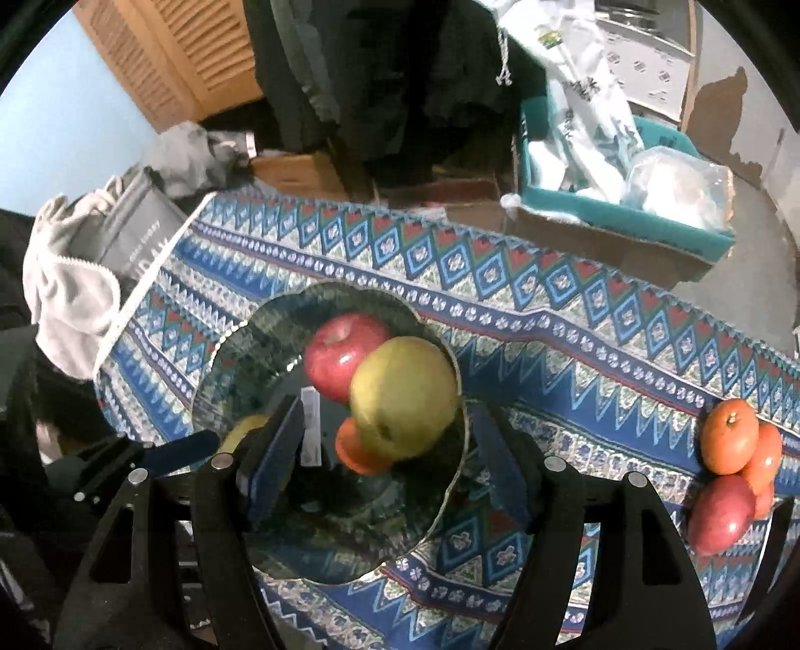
<question>For a 1.3 inches opening, is the pear located at [402, 397] narrow enough?
A: No
B: Yes</question>
<answer>A</answer>
